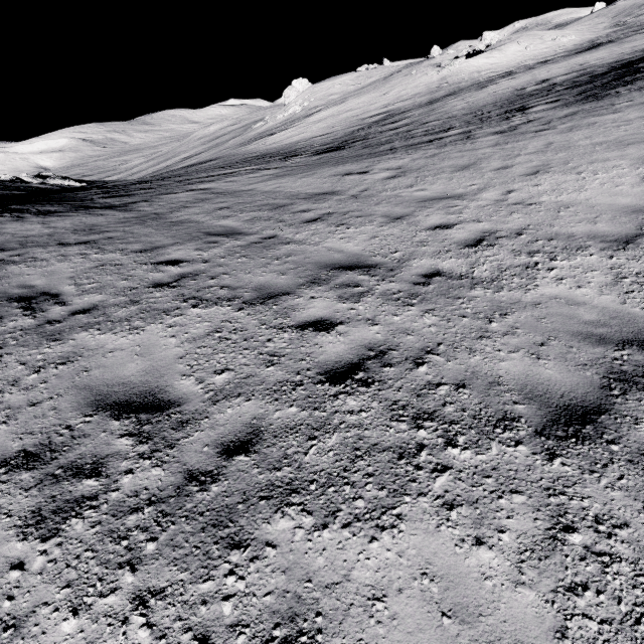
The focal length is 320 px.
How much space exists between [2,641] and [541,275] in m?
6.75

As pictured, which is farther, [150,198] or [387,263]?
[150,198]

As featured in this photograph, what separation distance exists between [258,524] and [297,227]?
6.95m

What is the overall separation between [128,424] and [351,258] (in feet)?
15.2

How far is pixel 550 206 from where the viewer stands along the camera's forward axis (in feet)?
22.3

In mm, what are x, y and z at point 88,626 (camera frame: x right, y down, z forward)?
(-1474, 1918, 2029)

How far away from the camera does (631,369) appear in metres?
3.35

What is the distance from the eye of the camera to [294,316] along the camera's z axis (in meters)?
4.76

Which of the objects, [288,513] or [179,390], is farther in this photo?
[179,390]

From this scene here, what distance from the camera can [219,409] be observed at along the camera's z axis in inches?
135

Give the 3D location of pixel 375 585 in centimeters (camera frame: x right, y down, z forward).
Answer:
(35, 169, 207)

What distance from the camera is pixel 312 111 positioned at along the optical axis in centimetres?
4322

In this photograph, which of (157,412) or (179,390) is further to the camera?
(179,390)

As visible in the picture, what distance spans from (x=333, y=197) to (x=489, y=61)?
121 ft

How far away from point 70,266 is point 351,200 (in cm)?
720

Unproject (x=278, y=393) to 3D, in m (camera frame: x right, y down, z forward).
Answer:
(-0.48, 0.79, 3.52)

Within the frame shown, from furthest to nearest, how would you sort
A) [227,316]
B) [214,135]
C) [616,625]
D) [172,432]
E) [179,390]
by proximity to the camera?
[214,135] > [227,316] > [179,390] > [172,432] > [616,625]

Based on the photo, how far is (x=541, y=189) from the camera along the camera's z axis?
748 cm

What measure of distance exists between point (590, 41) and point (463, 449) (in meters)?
46.3

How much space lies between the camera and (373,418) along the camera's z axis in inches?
124

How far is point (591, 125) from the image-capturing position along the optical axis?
34.2 ft

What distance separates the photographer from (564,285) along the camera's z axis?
4.74m

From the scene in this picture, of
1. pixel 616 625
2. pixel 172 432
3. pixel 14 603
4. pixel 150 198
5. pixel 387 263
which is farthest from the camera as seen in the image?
pixel 150 198
